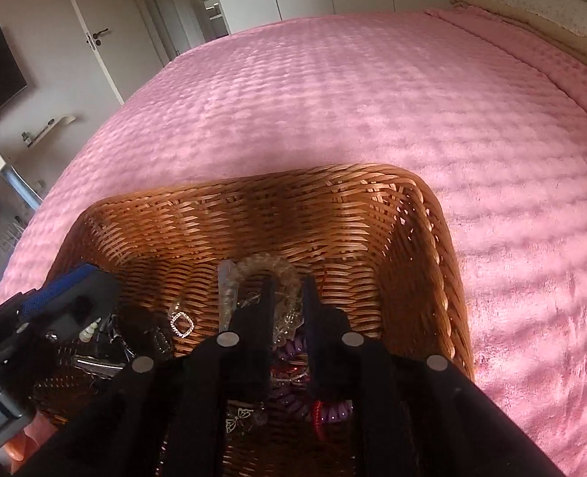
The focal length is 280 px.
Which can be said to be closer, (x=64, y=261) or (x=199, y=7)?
(x=64, y=261)

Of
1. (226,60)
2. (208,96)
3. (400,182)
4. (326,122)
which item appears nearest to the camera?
(400,182)

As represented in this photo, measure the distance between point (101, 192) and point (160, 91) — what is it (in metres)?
0.41

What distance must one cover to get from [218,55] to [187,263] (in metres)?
0.76

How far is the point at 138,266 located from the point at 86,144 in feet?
1.83

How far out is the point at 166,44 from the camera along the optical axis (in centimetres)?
246.4

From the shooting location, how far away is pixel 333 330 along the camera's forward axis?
0.09 m

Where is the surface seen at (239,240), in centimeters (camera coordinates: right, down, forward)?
(-3.9, 0.2, 19.9)

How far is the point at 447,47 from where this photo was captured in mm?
432

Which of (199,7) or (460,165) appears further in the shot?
(199,7)

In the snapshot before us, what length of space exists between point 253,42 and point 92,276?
0.87m

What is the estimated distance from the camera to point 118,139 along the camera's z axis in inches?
17.62

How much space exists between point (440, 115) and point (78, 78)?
2130 millimetres

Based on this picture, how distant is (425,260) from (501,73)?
49.9 centimetres

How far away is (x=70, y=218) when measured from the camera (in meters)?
0.32

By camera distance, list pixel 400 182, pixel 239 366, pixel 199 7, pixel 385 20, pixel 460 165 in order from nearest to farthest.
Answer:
pixel 239 366, pixel 400 182, pixel 460 165, pixel 385 20, pixel 199 7

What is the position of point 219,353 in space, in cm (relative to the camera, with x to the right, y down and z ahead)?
(-2.1, 3.4, 7.3)

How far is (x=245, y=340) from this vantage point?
8.0 centimetres

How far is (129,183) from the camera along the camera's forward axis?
1.060ft

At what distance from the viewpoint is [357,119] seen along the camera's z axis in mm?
294

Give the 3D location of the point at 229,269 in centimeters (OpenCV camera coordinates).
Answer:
(-4.0, 2.0, 16.9)

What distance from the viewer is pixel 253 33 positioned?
2.670ft

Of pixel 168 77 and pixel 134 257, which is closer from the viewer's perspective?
pixel 134 257
